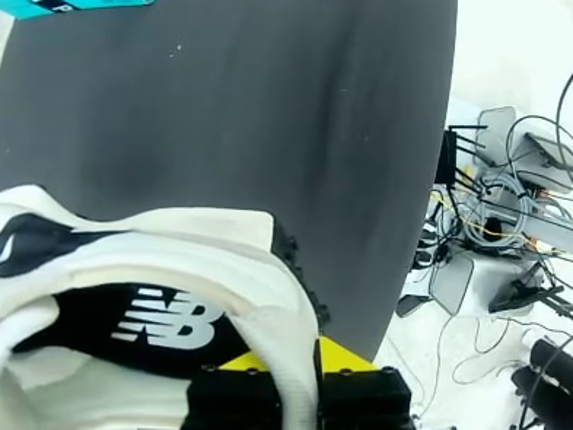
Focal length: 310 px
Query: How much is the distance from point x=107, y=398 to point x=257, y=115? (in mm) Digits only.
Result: 318
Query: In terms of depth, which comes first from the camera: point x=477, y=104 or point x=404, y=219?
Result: point x=404, y=219
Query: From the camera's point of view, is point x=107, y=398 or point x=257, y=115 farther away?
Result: point x=257, y=115
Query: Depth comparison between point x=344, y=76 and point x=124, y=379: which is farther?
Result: point x=344, y=76
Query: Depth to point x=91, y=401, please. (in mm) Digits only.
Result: 94
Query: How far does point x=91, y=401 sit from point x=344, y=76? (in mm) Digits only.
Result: 382
